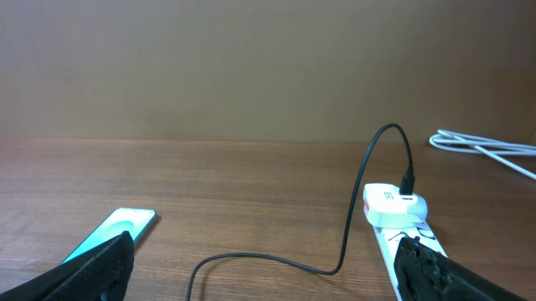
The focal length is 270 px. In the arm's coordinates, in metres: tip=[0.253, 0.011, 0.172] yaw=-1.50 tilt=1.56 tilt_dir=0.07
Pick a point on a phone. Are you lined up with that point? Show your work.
Phone: at (131, 220)
Going straight down, the gripper lands: below the picture
Error right in the picture ~ -0.194 m
Error up in the picture ~ 0.229 m
Picture right, in the arm's axes = (cos(yaw), sin(yaw)) = (cos(-1.50), sin(-1.50)) = (0.071, -0.997)
Picture up, in the arm's axes = (-sin(yaw), cos(yaw)) = (0.997, 0.071)
Move = error right * picture right + error up * picture up = -0.194 * (0.071, -0.997) + 0.229 * (0.997, 0.071) = (0.215, 0.210) m
Target = tip + move = (0.253, 0.011) + (0.215, 0.210) = (0.468, 0.221) m
Length of the move = sqrt(0.215**2 + 0.210**2) = 0.301 m
Lined up (within 0.02 m)? 0.301 >= 0.02, so no
